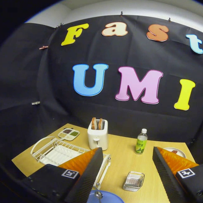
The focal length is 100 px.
What's the camera's distance to the dish rack at column 57, row 151?
A. 38.2in B. 21.4in

B

Which is the more distant of the wooden table at column 121, row 162 and the small tray at column 68, row 134?
A. the small tray B. the wooden table

A

Can you measure the green drink bottle at column 141, row 141 to the wooden table at column 121, row 162?
A. 7.4in B. 4.2in

A

